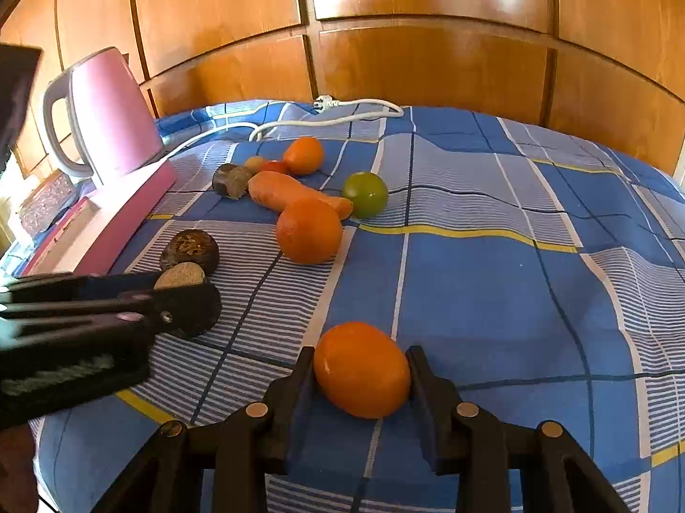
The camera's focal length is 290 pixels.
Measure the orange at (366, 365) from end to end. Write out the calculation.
Physical size: about 3.2 cm
Opposite edges: (331, 401), (392, 340)
Size in the image = sqrt((392 - 331)^2 + (401 - 340)^2) = 86 px
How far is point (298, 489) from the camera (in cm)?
8.4
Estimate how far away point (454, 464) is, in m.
0.062
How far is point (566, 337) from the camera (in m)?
0.118
